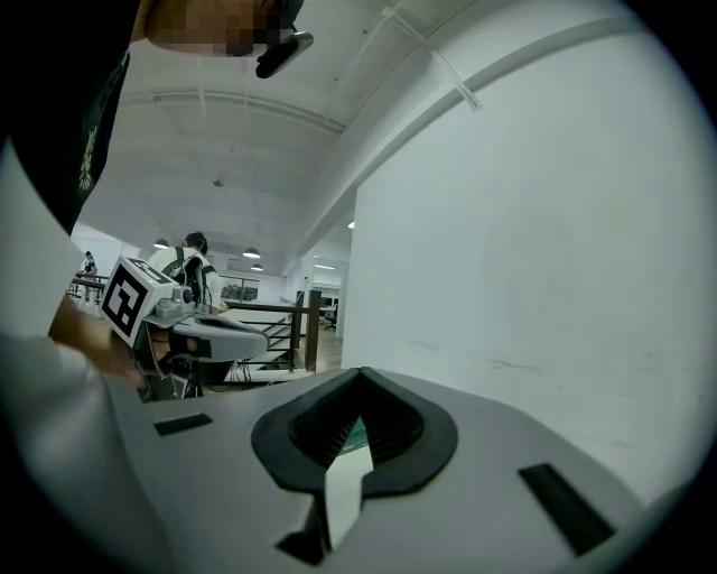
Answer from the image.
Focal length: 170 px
### How far into the scene is pixel (261, 141), counting from the camera (cm)? Tell me briefly.
Estimated at 209.8 cm.

### Hey, which is nearer the camera, pixel (514, 257) or pixel (300, 181)? Tell me briefly.
Pixel (514, 257) is nearer.

### Depth estimate for pixel (468, 360), please. [cm] Tell me briefly.
Close to 45.2 cm.

### Has pixel (412, 173) got more than 50 cm of space between it and the camera? Return a boolean.
true

### Please determine whether pixel (410, 166) is closer to the camera than pixel (329, 172). Return a boolean.
true

### Between pixel (468, 360) and pixel (514, 257), what's the distance (cm)? Tell me briefly.
Close to 33.6 cm.

### What's the spatial distance between pixel (410, 166) and pixel (261, 141) (cm)? Tell me briefly.
Around 295.6 cm, point to point.

